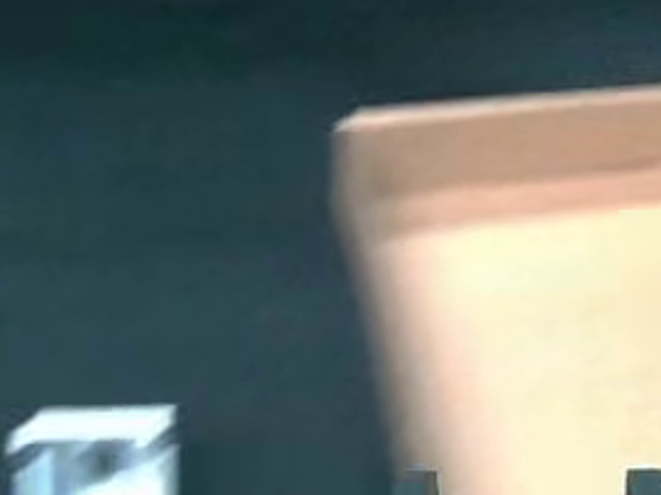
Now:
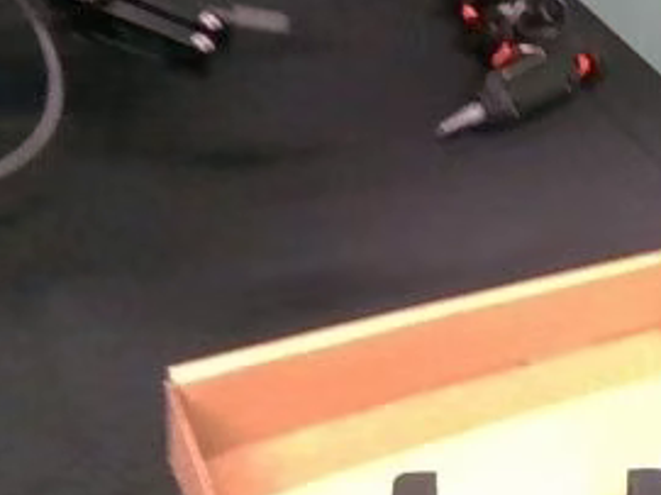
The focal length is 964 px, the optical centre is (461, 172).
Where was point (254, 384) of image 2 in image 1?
[410, 140]
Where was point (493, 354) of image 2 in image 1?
[621, 153]
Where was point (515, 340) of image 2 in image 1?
[642, 142]
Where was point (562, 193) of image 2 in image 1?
out of view
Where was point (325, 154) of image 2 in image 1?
out of view
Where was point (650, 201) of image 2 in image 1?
out of view
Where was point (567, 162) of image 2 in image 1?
out of view
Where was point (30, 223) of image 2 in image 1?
[244, 15]
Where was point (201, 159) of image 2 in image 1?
out of view
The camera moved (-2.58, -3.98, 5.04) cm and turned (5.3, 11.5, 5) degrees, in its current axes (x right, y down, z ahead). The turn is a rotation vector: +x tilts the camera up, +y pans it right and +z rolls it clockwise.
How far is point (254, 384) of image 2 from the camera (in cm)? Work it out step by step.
In image 1: (410, 140)
Lens distortion: small
Corrected for the turn = (410, 140) rotated by (-5.3, -11.5, -5) degrees = (212, 243)
Disparity in y = 243 − 384 = -141 px
Pixels from centre = 243 − 172 = 71 px
Depth = (focal length × move down − pixels from centre × move ahead) ÷ disparity = (964 × (-3.98) − 71 × 5.04) ÷ (-141) = (-3836.72 − 357.84) ÷ (-141) = -4194.56 ÷ (-141) = 29.7 cm
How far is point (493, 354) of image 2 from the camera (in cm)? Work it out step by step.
In image 1: (621, 153)
Lens distortion: small
Corrected for the turn = (621, 153) rotated by (-5.3, -11.5, -5) degrees = (428, 237)
Disparity in y = 237 − 354 = -117 px
Pixels from centre = 237 − 172 = 65 px
Depth = (focal length × move down − pixels from centre × move ahead) ÷ disparity = (964 × (-3.98) − 65 × 5.04) ÷ (-117) = (-3836.72 − 327.6) ÷ (-117) = -4164.32 ÷ (-117) = 35.6 cm
